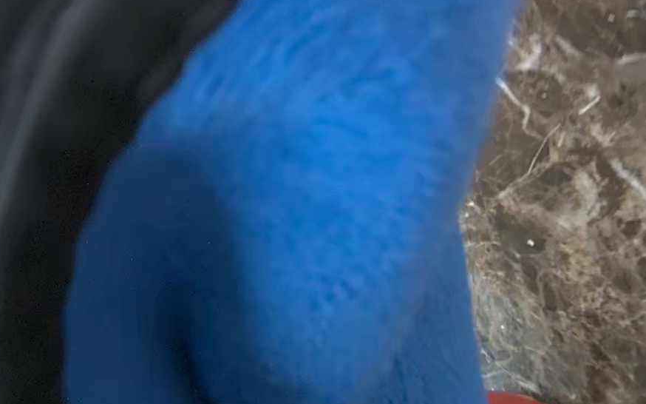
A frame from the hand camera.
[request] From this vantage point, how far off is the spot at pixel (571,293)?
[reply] about 10.9 inches
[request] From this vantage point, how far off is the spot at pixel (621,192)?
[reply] about 10.8 inches
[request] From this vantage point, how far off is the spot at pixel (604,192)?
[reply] about 11.0 inches
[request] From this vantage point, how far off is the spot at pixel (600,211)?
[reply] about 11.0 inches
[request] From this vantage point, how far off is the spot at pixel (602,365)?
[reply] about 10.3 inches
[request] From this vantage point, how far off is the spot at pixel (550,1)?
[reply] about 12.7 inches
